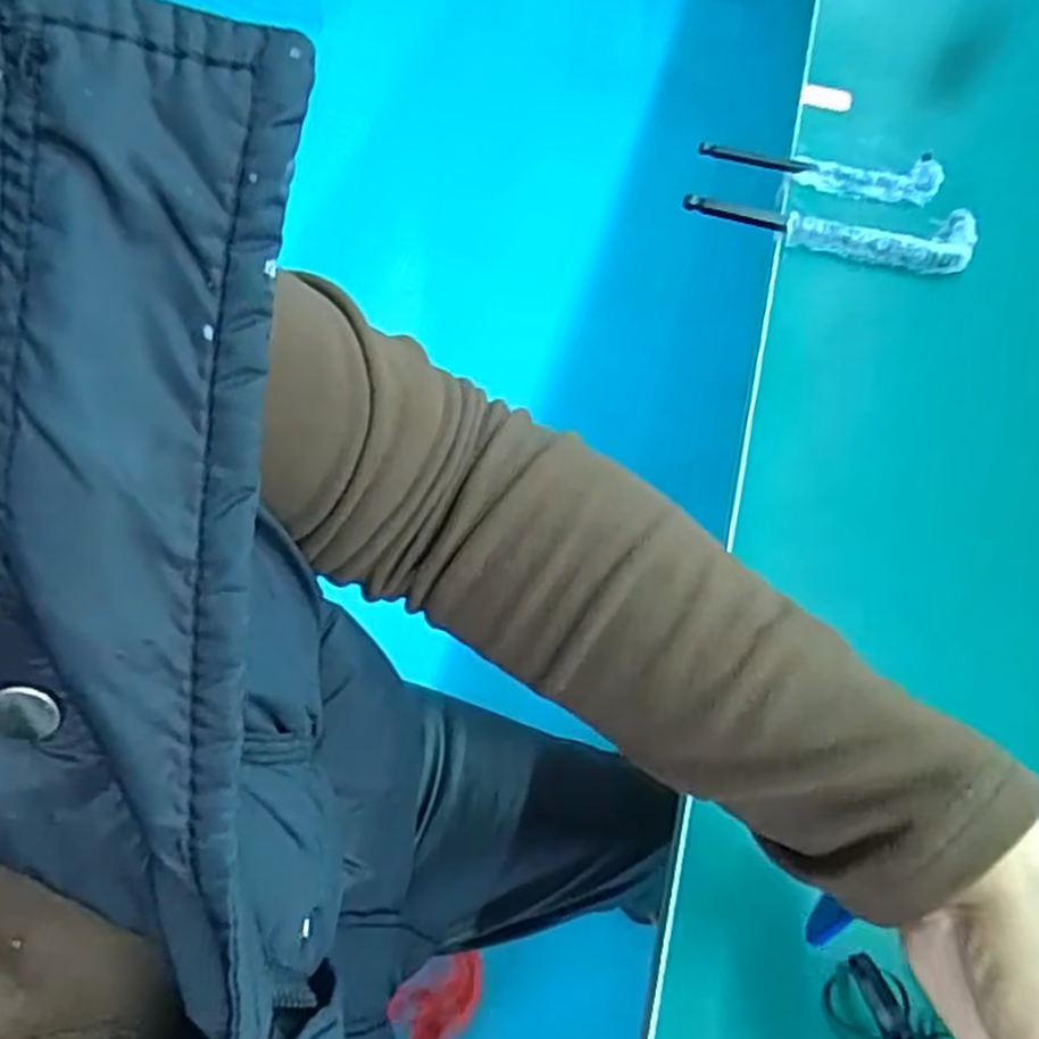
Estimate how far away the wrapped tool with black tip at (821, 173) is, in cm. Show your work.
Edges: (702, 156), (943, 170)
Physical size ≈ 16.1 cm
Apparent size = √((943 − 702)² + (170 − 156)²) = 241 px
Focal length ≈ 850 px
Depth = focal length × physical size ÷ apparent size = 850 × 16.1 ÷ 241 = 56.8 cm
